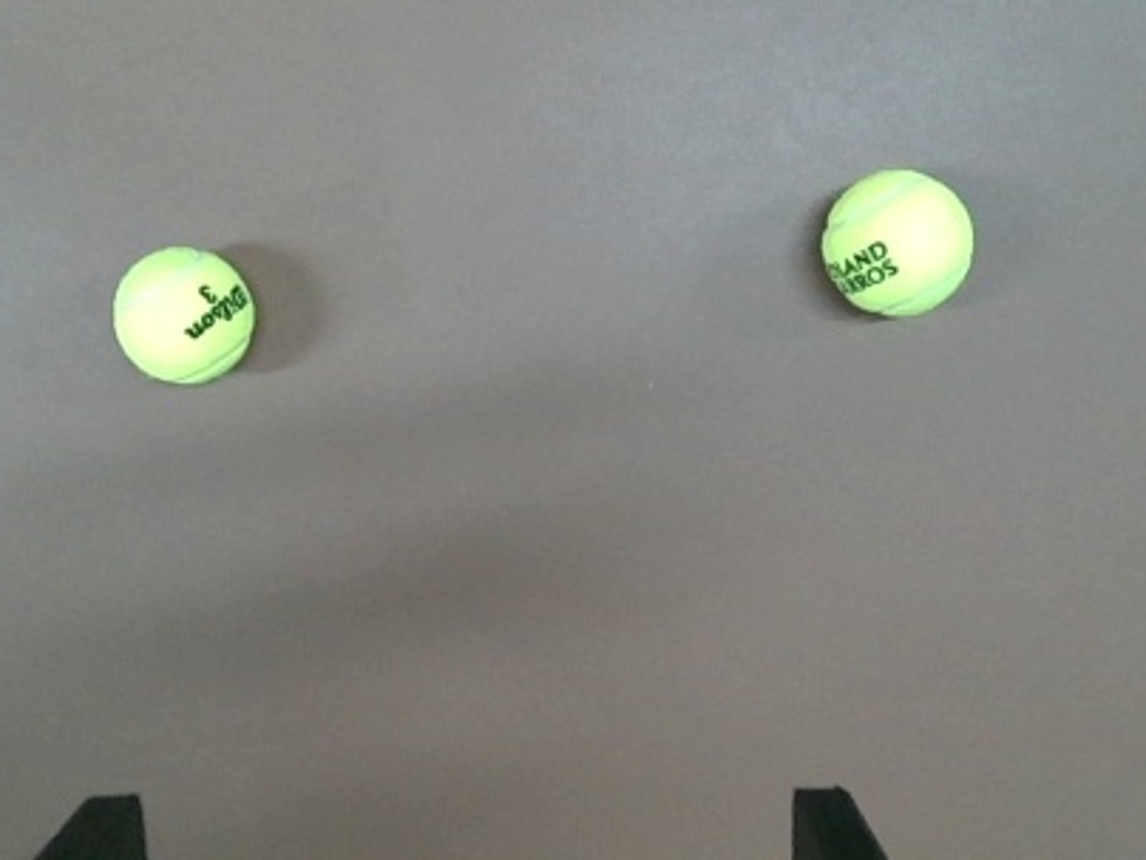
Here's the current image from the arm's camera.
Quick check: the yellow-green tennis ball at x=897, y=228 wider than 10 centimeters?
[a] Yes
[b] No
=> b
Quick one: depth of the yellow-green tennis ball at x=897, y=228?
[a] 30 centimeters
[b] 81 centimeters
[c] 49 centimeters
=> c
